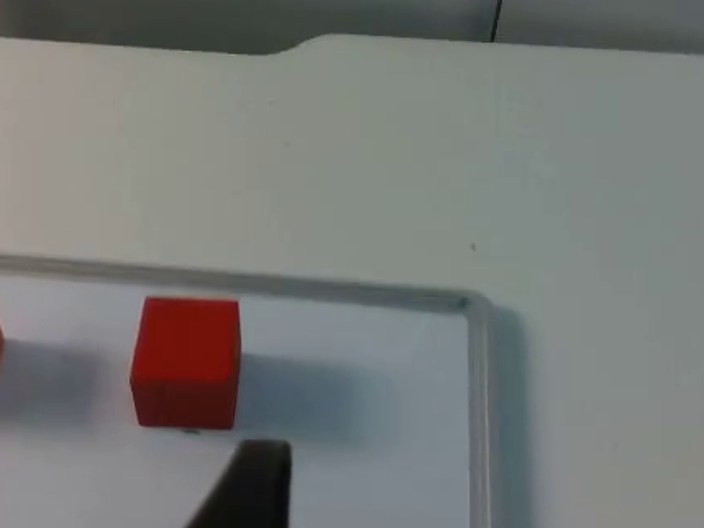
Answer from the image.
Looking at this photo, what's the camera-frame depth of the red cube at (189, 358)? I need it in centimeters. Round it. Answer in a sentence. The red cube at (189, 358) appears at a camera distance of 50 cm.
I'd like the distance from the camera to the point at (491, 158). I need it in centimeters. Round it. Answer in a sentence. The camera sees the point at (491, 158) at a depth of 67 cm.
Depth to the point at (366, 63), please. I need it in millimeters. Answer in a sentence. The camera sees the point at (366, 63) at a depth of 724 mm.
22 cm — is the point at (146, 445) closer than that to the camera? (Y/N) N
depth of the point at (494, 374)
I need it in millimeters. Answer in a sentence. In this image, the depth of the point at (494, 374) is roughly 565 mm.
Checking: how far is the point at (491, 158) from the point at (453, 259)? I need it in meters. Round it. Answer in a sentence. Measured in 3D, the distance from the point at (491, 158) to the point at (453, 259) is 0.09 m.
